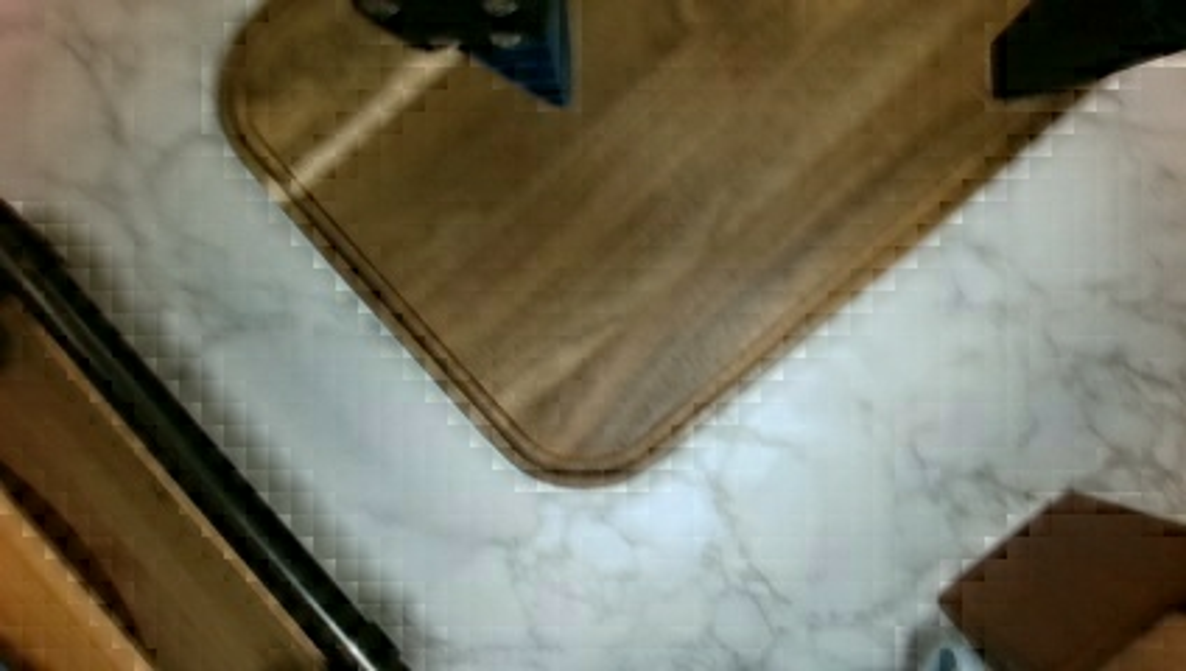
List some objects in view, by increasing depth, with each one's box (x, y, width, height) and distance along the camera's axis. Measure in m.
brown box: [940, 492, 246, 179]; 0.361 m
wooden cutting board: [221, 0, 853, 486]; 0.425 m

